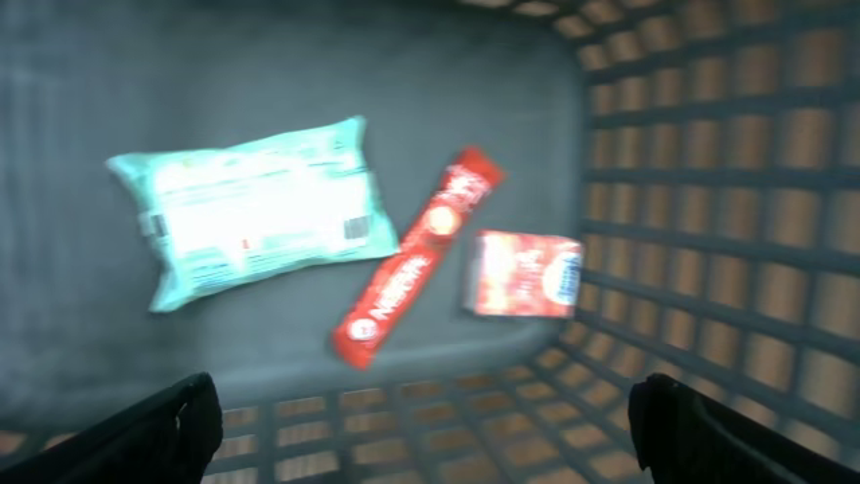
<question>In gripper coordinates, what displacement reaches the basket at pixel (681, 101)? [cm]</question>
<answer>right: 13.9 cm; up: 3.7 cm; forward: 17.9 cm</answer>
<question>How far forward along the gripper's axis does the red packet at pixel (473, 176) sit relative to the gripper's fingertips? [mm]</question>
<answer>202 mm</answer>
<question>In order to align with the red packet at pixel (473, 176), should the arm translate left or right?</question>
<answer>right</answer>
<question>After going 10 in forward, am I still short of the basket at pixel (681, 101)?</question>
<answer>no</answer>
